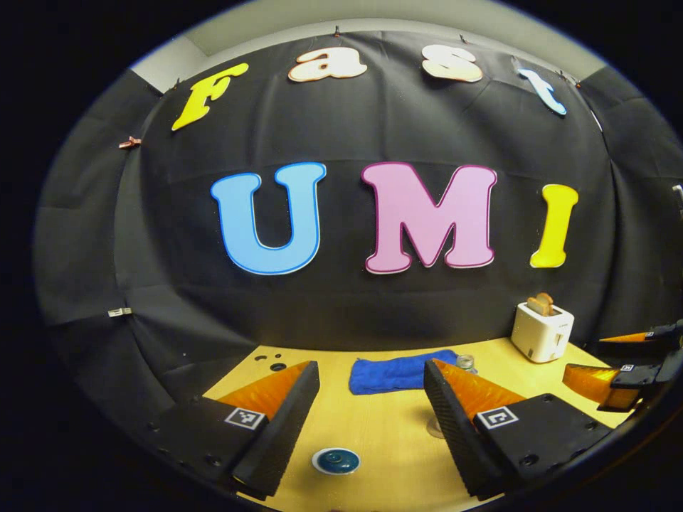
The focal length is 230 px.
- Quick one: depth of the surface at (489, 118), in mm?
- 441 millimetres or so.
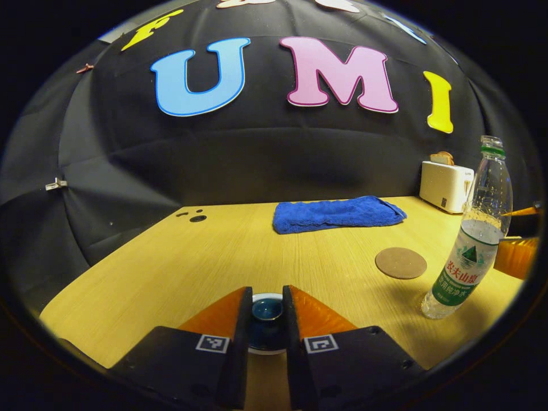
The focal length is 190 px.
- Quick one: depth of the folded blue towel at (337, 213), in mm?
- 459 millimetres or so.
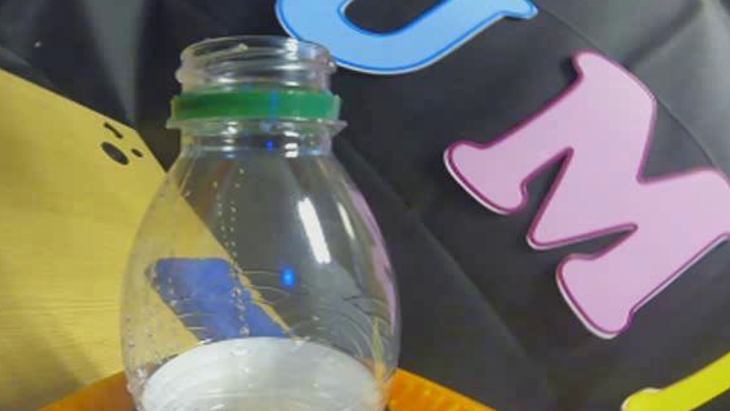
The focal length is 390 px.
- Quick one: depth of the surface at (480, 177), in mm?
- 489 millimetres or so.
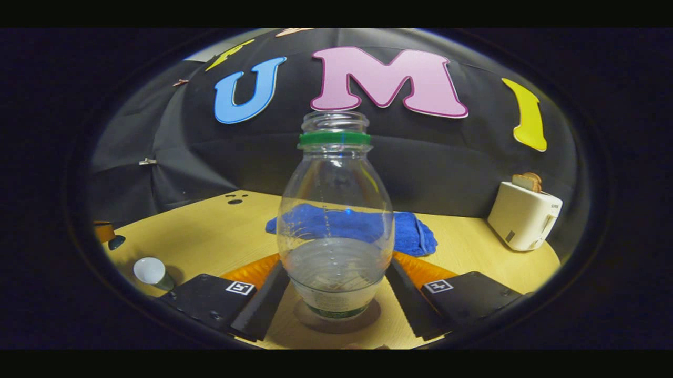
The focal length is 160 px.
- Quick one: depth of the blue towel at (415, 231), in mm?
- 294 millimetres or so.
